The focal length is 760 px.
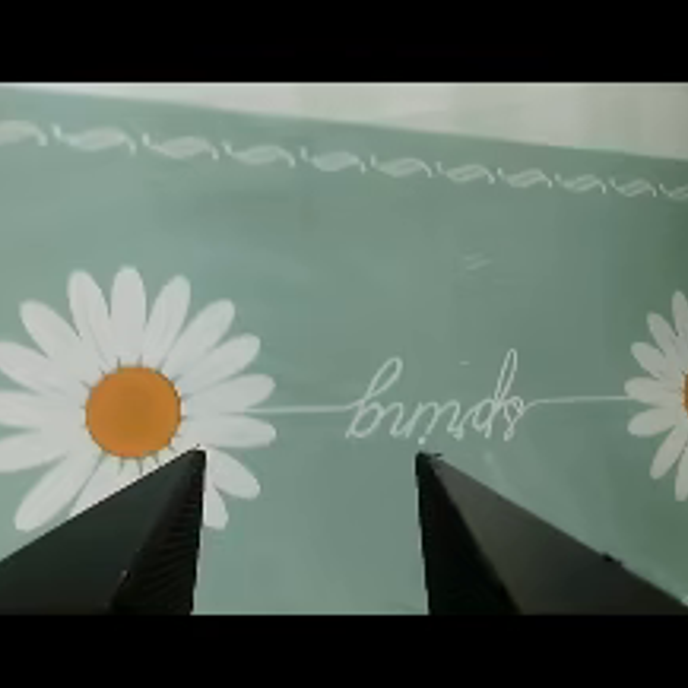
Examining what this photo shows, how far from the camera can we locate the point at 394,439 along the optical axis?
35.2 centimetres

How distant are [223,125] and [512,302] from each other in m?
0.162

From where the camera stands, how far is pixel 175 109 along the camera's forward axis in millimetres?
322

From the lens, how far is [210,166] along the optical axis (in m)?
0.326

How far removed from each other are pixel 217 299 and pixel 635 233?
0.232 meters

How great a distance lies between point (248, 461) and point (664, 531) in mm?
237

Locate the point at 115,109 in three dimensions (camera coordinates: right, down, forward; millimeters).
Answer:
(-94, -96, 312)

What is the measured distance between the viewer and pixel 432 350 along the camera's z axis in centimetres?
36.2

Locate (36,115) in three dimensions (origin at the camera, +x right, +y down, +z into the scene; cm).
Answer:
(-12.2, -9.0, 30.0)

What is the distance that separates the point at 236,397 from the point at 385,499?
85mm

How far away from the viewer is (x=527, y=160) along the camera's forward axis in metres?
0.389

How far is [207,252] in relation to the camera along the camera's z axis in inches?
12.70

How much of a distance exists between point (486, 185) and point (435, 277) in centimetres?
5.5

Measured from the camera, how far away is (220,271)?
12.77 inches

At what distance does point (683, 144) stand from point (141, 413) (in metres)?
0.327

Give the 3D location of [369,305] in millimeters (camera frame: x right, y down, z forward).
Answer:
(12, -17, 350)

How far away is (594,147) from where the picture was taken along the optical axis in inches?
15.96

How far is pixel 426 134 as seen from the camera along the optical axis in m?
0.367
